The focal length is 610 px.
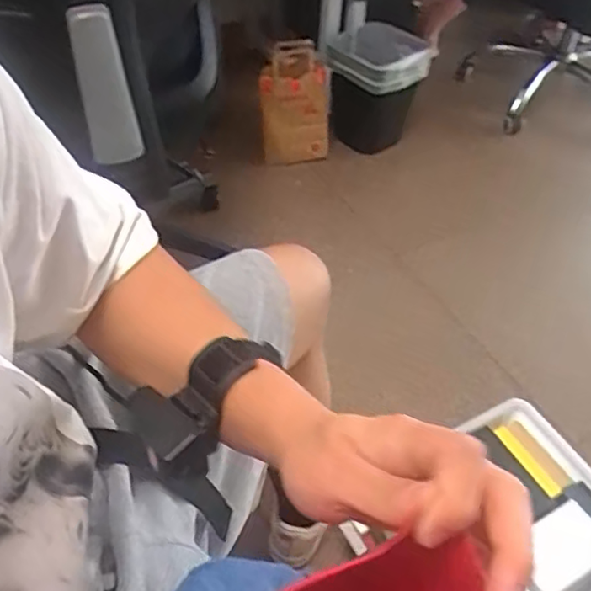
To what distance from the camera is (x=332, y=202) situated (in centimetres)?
176.9

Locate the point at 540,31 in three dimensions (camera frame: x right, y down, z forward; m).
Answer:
(0.915, -0.984, 2.263)

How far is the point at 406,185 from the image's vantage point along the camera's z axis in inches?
66.53

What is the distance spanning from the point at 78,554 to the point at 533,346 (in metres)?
1.227

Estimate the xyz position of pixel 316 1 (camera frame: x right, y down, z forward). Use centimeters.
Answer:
(6.9, -95.2, 196.4)

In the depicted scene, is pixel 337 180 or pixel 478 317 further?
pixel 337 180

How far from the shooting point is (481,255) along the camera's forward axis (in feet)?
5.081

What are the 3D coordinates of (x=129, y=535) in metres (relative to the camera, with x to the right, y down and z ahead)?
(-0.121, 0.175, 0.442)

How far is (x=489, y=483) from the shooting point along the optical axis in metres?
0.259

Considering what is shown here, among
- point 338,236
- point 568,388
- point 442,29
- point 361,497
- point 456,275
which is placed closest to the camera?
point 361,497

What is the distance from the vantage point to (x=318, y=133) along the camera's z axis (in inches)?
69.48

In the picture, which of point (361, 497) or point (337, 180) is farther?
point (337, 180)

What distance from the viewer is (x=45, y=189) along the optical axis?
1.144 feet

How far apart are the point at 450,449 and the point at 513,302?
126.9cm

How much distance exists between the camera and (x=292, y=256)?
29.59 inches

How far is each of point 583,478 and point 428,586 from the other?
91.1 centimetres

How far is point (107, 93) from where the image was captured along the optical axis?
0.951 metres

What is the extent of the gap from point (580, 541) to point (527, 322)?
56.0cm

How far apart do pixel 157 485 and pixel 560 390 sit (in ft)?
3.482

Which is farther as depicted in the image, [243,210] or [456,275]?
[243,210]

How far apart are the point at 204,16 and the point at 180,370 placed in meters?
0.916

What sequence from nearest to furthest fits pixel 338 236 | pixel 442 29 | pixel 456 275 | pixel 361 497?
pixel 361 497
pixel 456 275
pixel 338 236
pixel 442 29

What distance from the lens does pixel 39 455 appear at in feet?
1.141
